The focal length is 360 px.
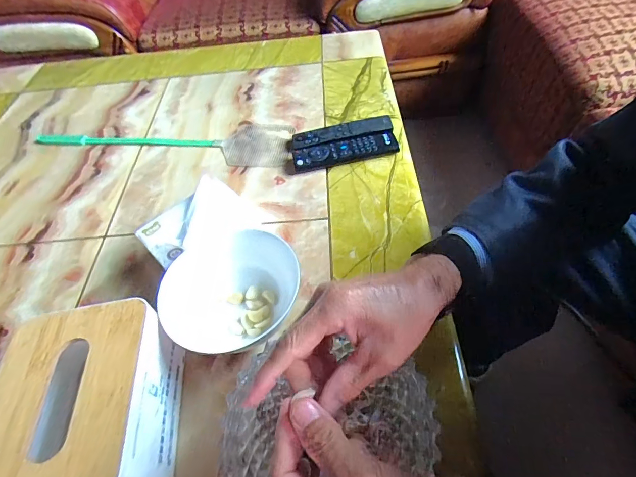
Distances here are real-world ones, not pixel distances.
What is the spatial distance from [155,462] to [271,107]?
0.558 m

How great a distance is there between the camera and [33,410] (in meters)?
0.300

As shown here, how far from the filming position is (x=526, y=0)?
1.010 meters

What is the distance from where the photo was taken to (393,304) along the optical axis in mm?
258

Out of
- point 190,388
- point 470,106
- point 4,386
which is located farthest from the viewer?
point 470,106

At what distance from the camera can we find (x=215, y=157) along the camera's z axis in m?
0.605

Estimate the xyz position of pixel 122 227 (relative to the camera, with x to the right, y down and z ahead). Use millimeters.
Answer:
(-276, -16, 540)

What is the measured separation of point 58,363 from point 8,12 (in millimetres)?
1238

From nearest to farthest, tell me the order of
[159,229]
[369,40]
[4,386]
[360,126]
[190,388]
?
1. [4,386]
2. [190,388]
3. [159,229]
4. [360,126]
5. [369,40]

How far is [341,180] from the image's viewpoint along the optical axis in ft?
1.786

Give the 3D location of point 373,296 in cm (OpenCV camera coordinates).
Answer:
(4.0, 4.1, 25.6)

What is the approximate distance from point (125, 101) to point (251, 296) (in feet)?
1.823

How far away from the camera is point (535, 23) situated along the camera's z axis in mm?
933

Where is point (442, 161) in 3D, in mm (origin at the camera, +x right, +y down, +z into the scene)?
(463, -283, 1317)

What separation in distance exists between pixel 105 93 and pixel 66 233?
365 mm

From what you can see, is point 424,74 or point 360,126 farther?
point 424,74

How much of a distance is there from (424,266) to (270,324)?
0.600ft

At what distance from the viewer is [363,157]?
55.7 centimetres

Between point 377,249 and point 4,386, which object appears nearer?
point 4,386

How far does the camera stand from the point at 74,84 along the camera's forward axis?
81.9 centimetres

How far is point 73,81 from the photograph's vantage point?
824 millimetres

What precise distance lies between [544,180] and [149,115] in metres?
0.682

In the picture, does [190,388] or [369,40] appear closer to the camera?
[190,388]
